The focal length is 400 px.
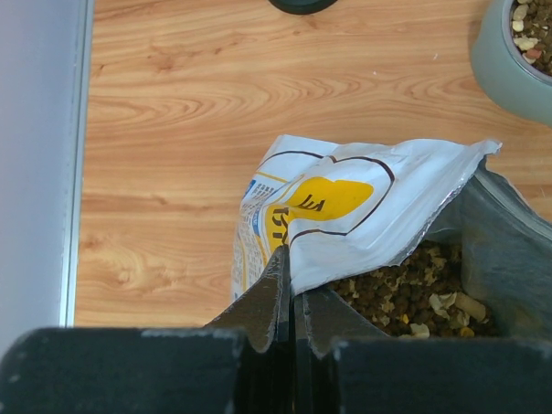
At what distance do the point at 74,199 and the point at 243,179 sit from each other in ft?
0.745

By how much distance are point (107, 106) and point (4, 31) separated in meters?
0.132

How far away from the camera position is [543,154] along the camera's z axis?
0.370 m

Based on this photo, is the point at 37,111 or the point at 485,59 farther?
the point at 37,111

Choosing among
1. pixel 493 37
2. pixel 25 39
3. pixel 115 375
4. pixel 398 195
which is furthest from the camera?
pixel 25 39

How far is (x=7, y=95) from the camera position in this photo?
18.65 inches

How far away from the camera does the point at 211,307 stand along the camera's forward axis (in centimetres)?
44.7

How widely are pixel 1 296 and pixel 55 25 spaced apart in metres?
0.346

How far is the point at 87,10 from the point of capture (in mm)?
531

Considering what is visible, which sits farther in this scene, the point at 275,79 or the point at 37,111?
the point at 37,111

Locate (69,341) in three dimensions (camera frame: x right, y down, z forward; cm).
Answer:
(-1.8, 1.2, 3.5)

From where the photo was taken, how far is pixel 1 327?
0.469 m

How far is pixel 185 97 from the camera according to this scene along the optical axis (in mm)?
480

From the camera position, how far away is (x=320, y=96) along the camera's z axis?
43.6 cm

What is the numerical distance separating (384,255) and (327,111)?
0.342 meters

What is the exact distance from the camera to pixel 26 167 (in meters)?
0.497

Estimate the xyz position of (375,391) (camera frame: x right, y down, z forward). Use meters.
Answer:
(0.008, 0.015, 0.032)

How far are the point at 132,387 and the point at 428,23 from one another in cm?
46.7

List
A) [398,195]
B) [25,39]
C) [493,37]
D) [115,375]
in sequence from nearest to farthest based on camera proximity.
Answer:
1. [115,375]
2. [398,195]
3. [493,37]
4. [25,39]

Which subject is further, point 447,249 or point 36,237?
point 36,237

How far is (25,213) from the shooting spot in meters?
0.495

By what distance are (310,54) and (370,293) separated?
0.288m

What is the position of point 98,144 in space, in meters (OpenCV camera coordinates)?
(-0.222, -0.078, 0.506)
